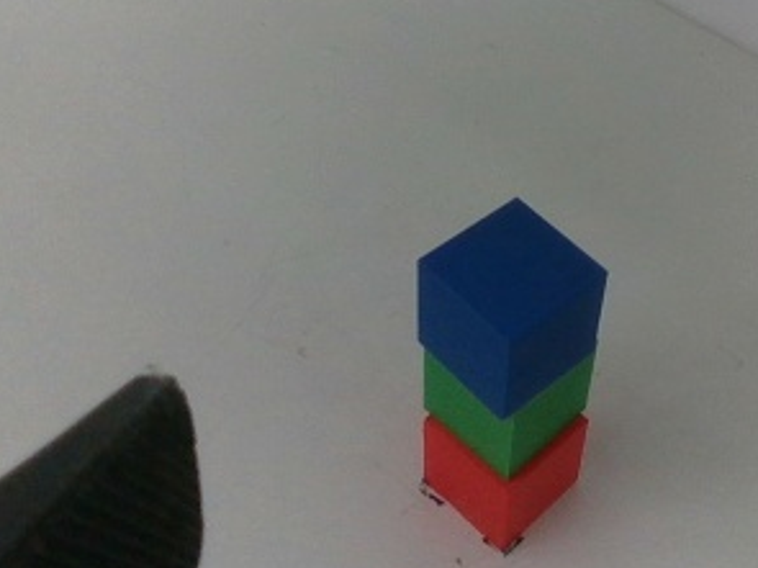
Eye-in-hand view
For my lab report, what is the width of the blue cube seen at (x=510, y=284)? Answer: Approx. 6.6 cm.
